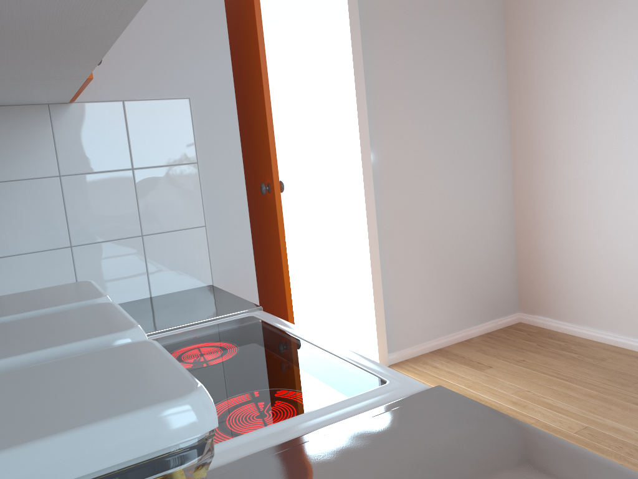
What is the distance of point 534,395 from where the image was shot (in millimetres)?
2598

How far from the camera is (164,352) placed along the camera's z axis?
25cm

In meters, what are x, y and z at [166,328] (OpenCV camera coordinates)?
(-0.31, 0.21, 1.24)

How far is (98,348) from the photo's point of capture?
28 centimetres

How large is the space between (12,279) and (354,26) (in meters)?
2.15

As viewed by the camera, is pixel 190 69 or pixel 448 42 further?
pixel 448 42

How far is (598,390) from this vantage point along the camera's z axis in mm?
2581

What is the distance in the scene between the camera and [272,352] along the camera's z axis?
101cm

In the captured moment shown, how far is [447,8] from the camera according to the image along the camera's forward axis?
3.21m

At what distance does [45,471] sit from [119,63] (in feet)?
4.87

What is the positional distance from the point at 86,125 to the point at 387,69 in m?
1.98

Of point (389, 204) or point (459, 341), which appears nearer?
point (389, 204)

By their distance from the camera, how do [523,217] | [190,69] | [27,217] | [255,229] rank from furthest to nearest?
[523,217] → [255,229] → [190,69] → [27,217]

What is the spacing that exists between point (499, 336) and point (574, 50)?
172 centimetres

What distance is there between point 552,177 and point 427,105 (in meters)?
0.88

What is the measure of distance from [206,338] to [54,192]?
628 millimetres

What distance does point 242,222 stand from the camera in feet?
5.56

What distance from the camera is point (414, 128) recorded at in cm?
315

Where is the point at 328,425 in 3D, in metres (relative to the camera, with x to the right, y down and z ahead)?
(0.03, 0.25, 0.71)

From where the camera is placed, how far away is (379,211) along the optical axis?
3.07m

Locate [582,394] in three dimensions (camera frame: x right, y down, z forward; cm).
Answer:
(130, 75, 256)

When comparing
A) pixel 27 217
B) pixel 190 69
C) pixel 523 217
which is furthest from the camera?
pixel 523 217

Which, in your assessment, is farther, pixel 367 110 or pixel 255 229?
pixel 367 110
